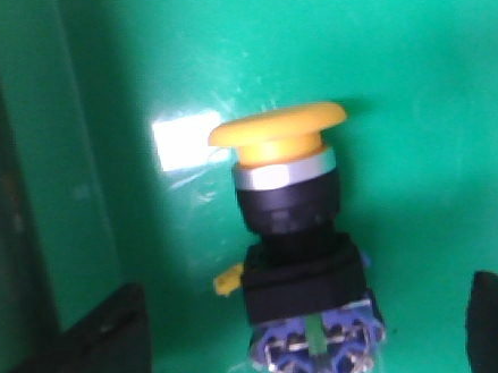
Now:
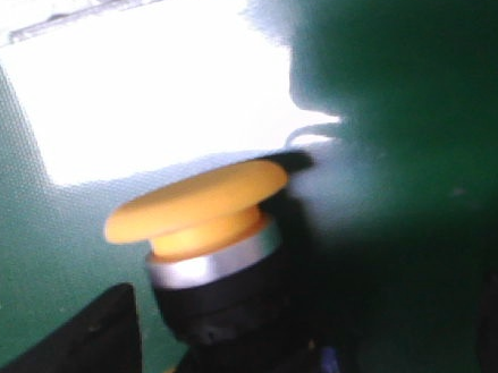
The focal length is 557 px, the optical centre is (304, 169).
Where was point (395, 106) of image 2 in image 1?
out of view
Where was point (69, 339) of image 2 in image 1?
on the gripper
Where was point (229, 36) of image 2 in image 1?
out of view
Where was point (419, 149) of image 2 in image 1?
out of view
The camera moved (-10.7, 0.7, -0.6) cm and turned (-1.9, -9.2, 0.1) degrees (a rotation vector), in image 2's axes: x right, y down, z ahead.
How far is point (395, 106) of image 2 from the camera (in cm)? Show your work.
In image 1: out of view, so can't triangulate
Depth ≈ 13.5 cm
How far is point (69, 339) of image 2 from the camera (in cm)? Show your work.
In image 1: it moves with the camera, so can't triangulate
Depth ≈ 8.9 cm
